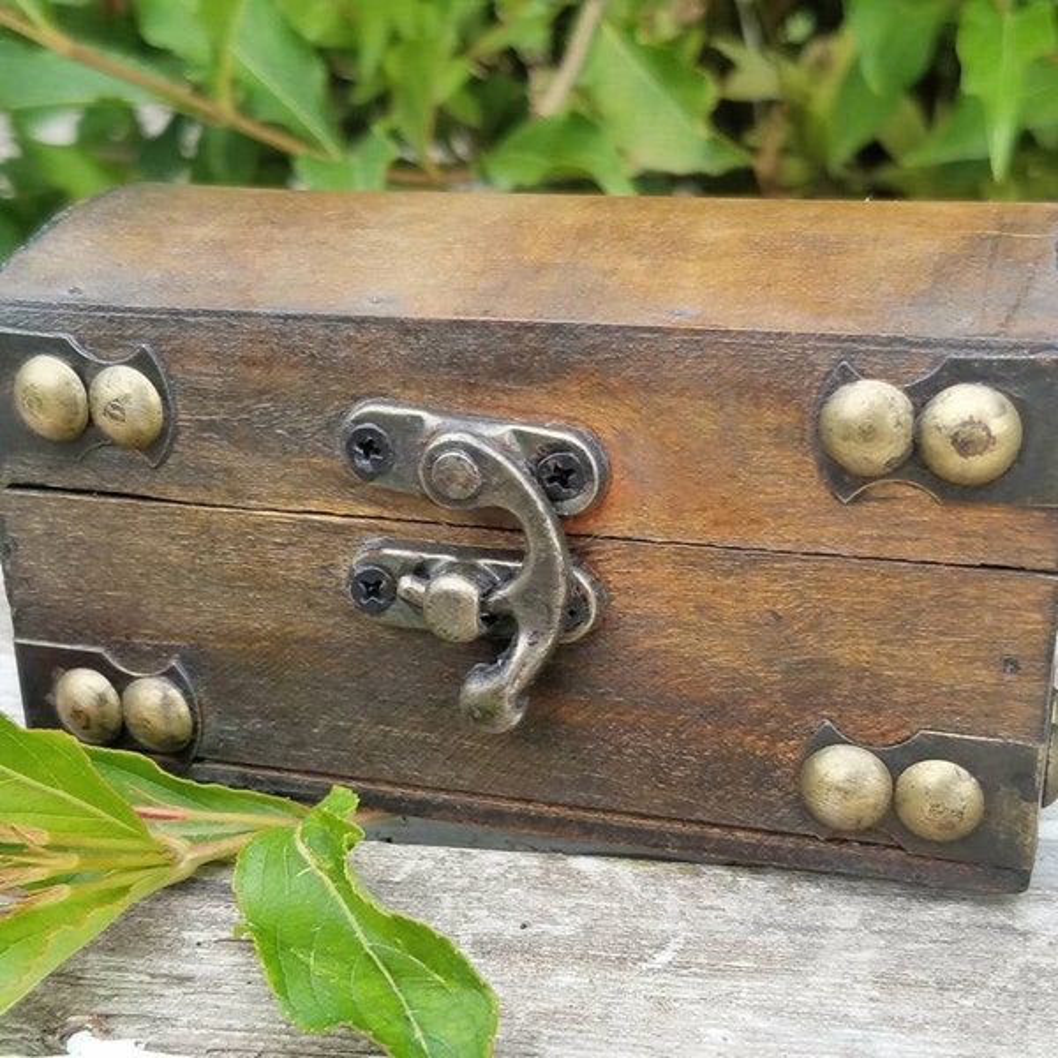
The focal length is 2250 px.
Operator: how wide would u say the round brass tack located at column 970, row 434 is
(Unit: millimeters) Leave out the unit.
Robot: 10
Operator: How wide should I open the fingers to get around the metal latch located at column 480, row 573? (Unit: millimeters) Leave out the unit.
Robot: 29
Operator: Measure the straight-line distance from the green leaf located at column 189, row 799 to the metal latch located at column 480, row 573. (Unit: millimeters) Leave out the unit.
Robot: 41
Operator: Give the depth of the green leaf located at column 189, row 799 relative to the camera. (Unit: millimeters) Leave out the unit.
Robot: 250
